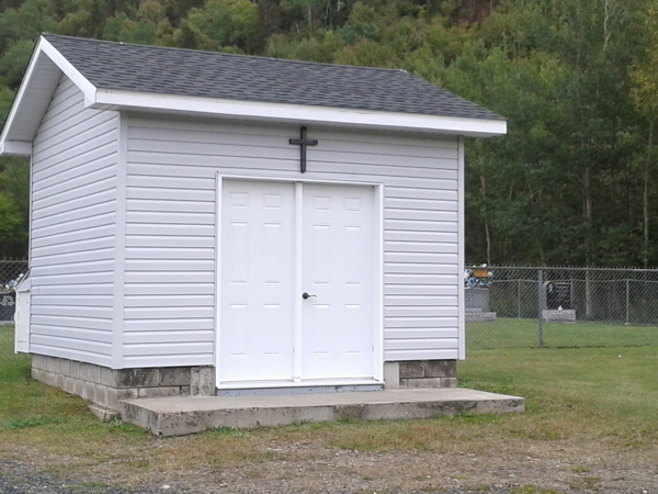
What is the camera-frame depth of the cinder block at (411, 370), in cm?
1076.2
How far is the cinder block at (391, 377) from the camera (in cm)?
1062.5
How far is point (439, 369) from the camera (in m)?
10.91
